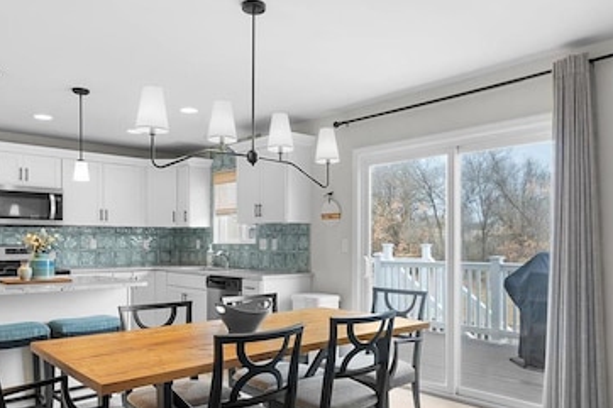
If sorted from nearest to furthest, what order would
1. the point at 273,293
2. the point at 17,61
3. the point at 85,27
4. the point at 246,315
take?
the point at 246,315
the point at 85,27
the point at 17,61
the point at 273,293

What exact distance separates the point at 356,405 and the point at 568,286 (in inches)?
61.1

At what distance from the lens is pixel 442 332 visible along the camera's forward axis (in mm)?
4176

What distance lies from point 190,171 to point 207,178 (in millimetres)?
259

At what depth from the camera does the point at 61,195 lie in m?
5.98

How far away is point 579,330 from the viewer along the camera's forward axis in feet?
10.1

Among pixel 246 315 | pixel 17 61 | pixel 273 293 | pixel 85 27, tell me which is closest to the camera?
pixel 246 315

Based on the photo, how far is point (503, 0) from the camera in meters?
2.72

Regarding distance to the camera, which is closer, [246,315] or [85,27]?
[246,315]

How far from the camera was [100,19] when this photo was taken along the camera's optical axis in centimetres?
299

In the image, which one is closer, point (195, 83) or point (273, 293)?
point (195, 83)

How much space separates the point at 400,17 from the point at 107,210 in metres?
4.61

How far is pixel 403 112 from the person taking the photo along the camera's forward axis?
14.5ft

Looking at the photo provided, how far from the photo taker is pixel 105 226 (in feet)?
21.3

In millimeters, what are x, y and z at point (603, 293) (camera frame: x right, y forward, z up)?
(1809, 3129, -549)

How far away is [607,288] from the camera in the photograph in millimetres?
3146

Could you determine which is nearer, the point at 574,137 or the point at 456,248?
the point at 574,137

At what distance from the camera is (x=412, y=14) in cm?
290

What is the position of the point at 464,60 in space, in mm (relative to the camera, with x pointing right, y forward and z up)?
(1071, 3593, 961)

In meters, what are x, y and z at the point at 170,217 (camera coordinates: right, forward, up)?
(-1.70, 6.65, -0.18)

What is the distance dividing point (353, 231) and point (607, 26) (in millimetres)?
2502

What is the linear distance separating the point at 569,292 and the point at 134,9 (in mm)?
2952

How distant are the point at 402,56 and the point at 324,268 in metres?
2.22
